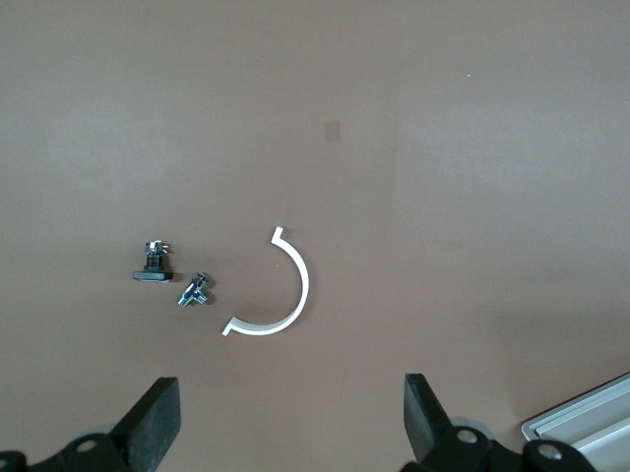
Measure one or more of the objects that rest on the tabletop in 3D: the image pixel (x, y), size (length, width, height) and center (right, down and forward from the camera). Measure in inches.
- black metal connector: [154, 270], [2.3, 2.1, 1.0], [-9.9, 1.6, 23.5] in

